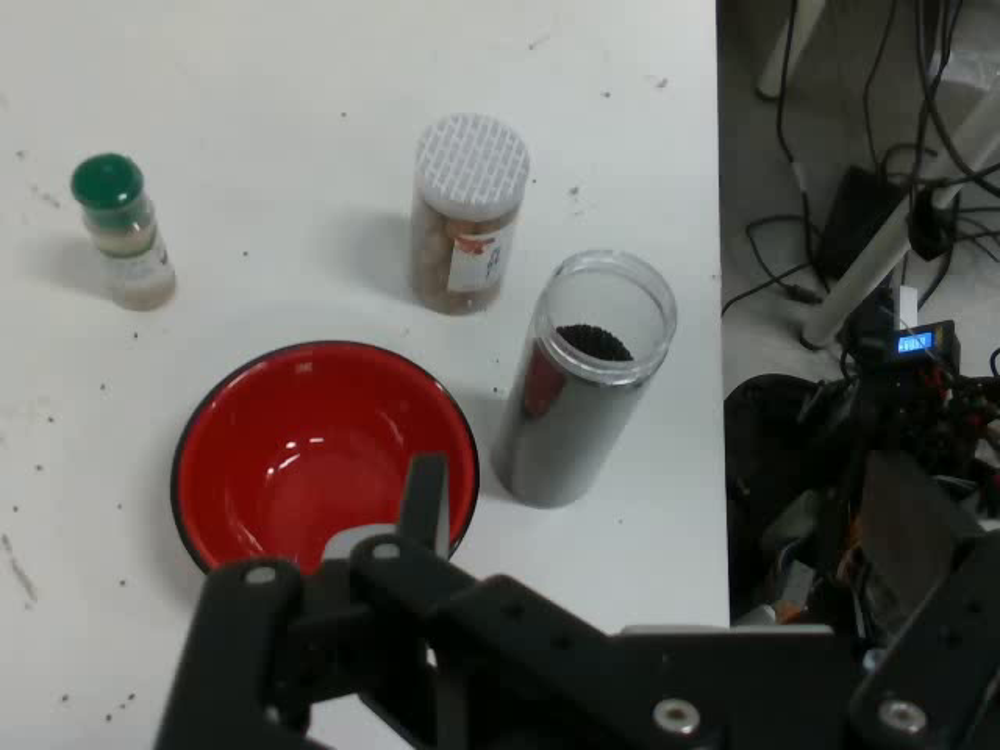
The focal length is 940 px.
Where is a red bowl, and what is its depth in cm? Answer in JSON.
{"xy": [292, 453], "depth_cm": 54.9}
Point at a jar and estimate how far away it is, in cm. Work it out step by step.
Location: (471, 157)
Edge pixels: (413, 209), (516, 218)
Apparent size = √((516 - 413)² + (218 - 209)²) = 103 px
Physical size ≈ 5.9 cm
Depth = focal length × physical size / apparent size = 940 × 5.9 / 103 = 53.8 cm
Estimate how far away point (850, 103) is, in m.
1.539
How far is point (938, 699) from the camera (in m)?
0.097
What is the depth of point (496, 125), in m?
0.541
